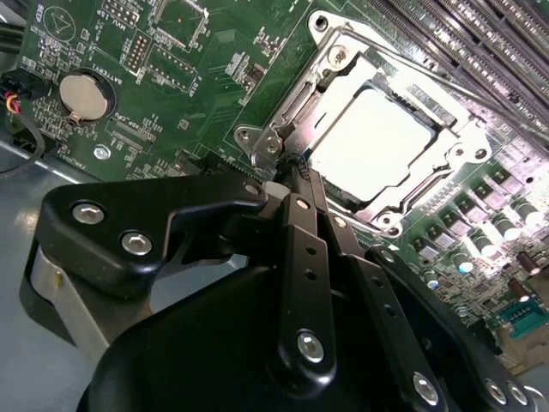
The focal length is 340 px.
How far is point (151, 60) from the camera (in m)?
0.141
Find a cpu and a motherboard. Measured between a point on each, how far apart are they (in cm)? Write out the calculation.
Cpu: at (377, 142), depth ≈ 14.8 cm
Motherboard: at (190, 51), depth ≈ 13.9 cm
Gap in the image plane ≈ 8.7 cm
Depth gap = 14.8 - 13.9 = 0.9 cm
Distance = √(gap in the image plane² + depth gap²) = √(8.7² + 0.9²) = 8.7 cm
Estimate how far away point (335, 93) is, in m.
0.138
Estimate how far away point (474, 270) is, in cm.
19.9
